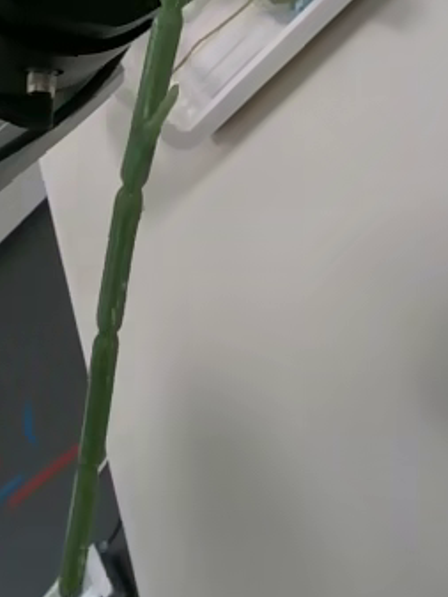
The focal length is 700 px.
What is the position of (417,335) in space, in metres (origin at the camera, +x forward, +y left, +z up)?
(0.415, -0.109, -0.020)

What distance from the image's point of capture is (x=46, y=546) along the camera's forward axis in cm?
172.2

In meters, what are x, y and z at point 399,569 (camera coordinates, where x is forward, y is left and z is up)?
(0.359, -0.083, -0.128)

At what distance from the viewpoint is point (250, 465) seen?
446 mm

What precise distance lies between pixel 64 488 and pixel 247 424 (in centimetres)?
143.6

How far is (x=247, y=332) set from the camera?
0.51 m

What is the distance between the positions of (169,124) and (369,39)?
18.6 cm

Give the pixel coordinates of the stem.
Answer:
(154,121)

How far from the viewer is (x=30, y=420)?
2023 millimetres

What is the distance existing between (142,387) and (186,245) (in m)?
0.13

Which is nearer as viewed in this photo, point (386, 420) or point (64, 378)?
point (386, 420)

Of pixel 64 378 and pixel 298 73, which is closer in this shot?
pixel 298 73

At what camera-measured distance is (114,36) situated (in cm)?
21.2

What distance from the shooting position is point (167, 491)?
481mm

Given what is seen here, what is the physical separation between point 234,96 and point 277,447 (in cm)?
32.2

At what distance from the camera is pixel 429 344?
0.41 meters

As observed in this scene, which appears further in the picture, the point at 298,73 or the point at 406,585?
the point at 298,73

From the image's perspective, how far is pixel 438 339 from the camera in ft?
1.33
